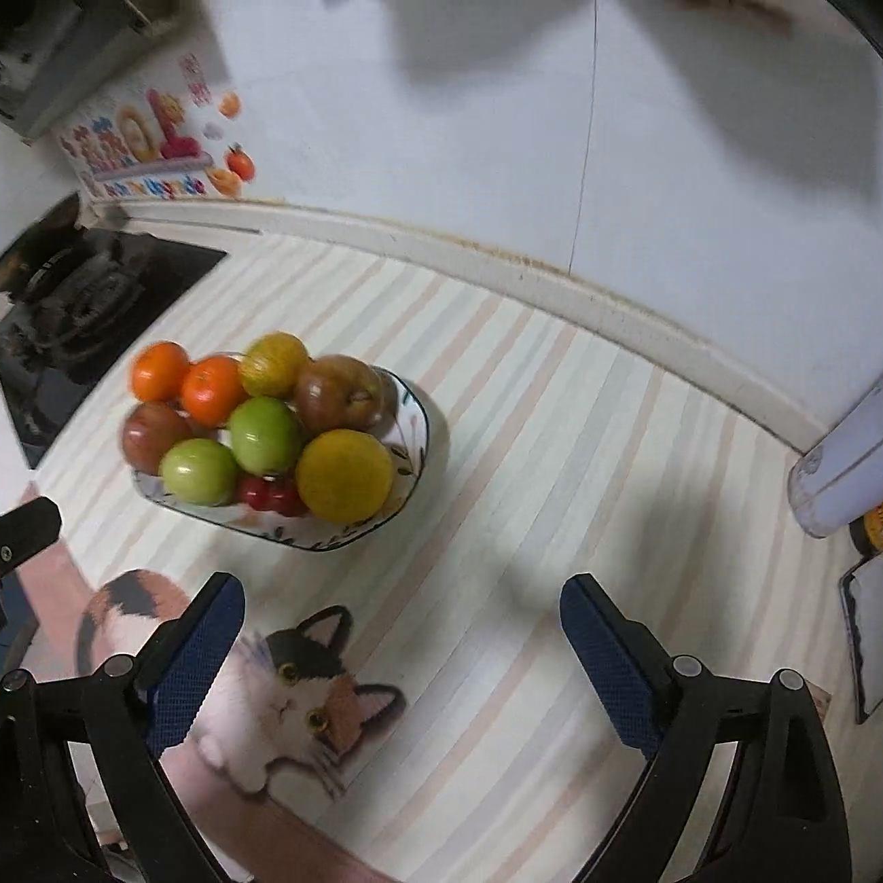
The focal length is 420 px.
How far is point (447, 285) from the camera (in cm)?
41.3
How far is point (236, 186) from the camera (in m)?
0.48
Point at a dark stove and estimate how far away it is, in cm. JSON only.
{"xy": [99, 295], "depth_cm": 50.3}
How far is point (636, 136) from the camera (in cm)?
19.1
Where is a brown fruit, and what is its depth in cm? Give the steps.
Location: (337, 390)
Edge pixels: (294, 398), (382, 389)
Size in the image = √((382 - 294)² + (398 - 389)²) = 88 px
Actual size ≈ 6.5 cm
Depth = focal length · actual size / size in the image = 420 · 6.5 / 88 = 31.0 cm
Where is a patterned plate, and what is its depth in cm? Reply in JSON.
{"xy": [405, 437], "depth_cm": 31.5}
